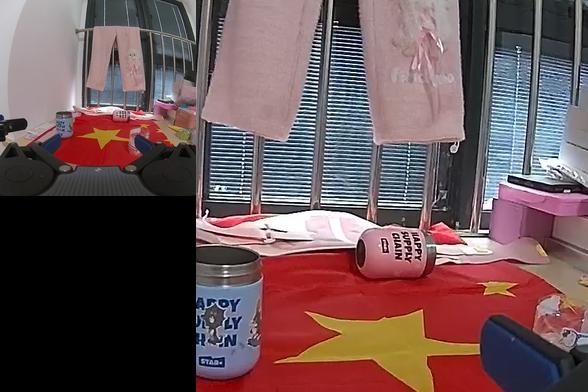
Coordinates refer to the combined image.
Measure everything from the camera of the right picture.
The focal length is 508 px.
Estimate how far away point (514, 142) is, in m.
1.294
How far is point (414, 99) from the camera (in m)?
1.040
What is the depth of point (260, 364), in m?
0.486
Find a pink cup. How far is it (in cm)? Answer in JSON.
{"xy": [396, 253], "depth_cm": 80.4}
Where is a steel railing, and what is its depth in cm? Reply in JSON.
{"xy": [319, 155], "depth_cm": 113.6}
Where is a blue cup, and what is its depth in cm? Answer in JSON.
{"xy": [219, 313], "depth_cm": 42.9}
